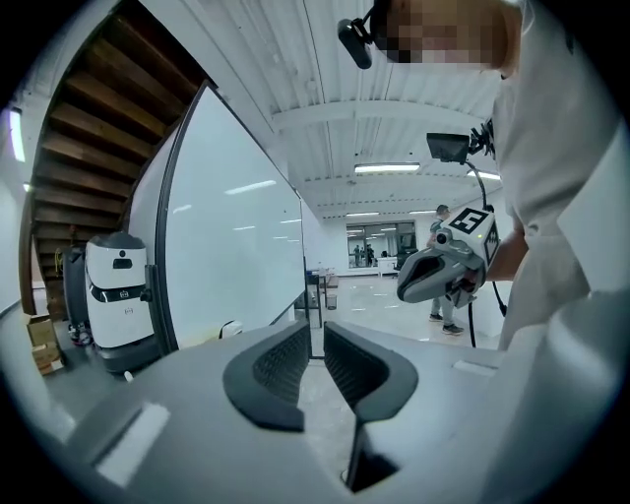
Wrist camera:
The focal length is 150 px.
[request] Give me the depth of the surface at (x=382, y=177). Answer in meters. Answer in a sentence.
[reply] The image puts the surface at (x=382, y=177) at a depth of 3.12 m.
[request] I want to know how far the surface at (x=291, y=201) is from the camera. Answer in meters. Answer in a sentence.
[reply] The surface at (x=291, y=201) is at a depth of 1.16 m.
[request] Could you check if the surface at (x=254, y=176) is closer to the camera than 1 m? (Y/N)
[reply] Y
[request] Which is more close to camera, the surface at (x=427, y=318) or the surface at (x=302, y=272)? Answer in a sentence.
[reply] Comparing the surface at (x=427, y=318) and the surface at (x=302, y=272), the smaller distance from the camera belongs to the surface at (x=302, y=272).
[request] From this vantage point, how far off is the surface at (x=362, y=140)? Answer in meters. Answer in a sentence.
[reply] The camera sees the surface at (x=362, y=140) at a depth of 1.97 m.
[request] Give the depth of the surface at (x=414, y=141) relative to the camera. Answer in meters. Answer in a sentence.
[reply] The estimated depth of the surface at (x=414, y=141) from the camera is 1.86 m.
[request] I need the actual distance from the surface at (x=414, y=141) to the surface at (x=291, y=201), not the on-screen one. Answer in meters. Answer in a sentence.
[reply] The 3D distance between the surface at (x=414, y=141) and the surface at (x=291, y=201) comes to 2.44 m.
